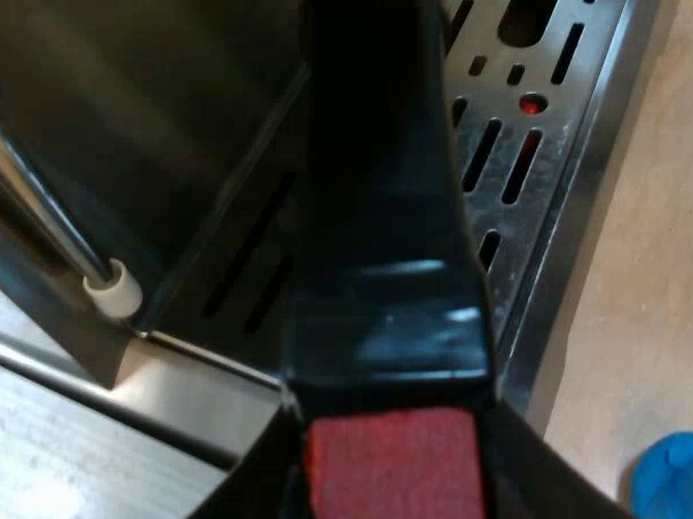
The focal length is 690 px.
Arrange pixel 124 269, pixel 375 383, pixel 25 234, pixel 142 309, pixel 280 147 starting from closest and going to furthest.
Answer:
1. pixel 375 383
2. pixel 25 234
3. pixel 124 269
4. pixel 142 309
5. pixel 280 147

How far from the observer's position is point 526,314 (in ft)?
0.75

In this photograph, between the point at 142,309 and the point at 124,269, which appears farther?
the point at 142,309

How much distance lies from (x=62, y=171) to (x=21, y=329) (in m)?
0.09

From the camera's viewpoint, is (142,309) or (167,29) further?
(142,309)

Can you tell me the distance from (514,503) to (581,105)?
0.733 feet

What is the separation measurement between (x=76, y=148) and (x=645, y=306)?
0.728ft

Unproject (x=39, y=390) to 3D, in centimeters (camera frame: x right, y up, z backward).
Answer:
(-10.1, -4.3, -23.1)

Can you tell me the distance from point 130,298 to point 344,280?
136 mm

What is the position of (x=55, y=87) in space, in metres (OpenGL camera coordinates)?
(-0.069, 0.041, -0.169)

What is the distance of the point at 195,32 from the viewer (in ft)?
0.70

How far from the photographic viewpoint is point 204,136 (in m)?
0.24

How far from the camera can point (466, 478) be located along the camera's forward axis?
79mm

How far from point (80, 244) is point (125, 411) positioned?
2.63 inches

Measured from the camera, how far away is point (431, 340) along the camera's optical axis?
8.2cm

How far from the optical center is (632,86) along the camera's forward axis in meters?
0.28

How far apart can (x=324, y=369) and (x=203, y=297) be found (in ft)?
0.54

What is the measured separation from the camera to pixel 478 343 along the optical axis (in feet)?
0.27

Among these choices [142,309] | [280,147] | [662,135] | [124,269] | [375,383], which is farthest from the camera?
[662,135]

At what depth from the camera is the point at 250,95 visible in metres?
0.26

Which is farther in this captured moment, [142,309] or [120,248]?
[142,309]

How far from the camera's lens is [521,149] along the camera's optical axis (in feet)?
0.86

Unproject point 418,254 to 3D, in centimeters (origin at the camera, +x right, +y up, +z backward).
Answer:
(0.9, 0.1, -8.9)
